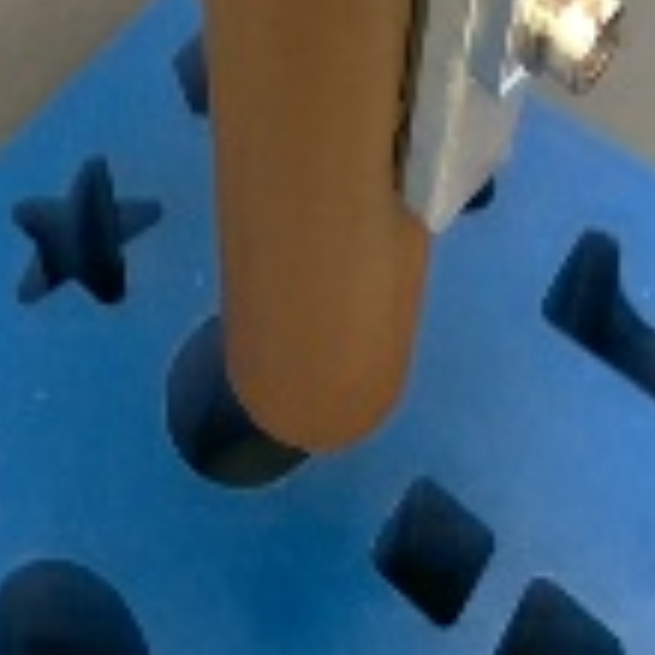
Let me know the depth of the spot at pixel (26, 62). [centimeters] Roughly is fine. ~35 centimetres.
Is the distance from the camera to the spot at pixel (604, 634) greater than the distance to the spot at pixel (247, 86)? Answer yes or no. Yes.
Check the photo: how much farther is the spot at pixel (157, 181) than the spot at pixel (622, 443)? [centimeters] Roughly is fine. ~4 centimetres.
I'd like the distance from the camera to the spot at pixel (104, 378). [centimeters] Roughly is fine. ~25 centimetres.
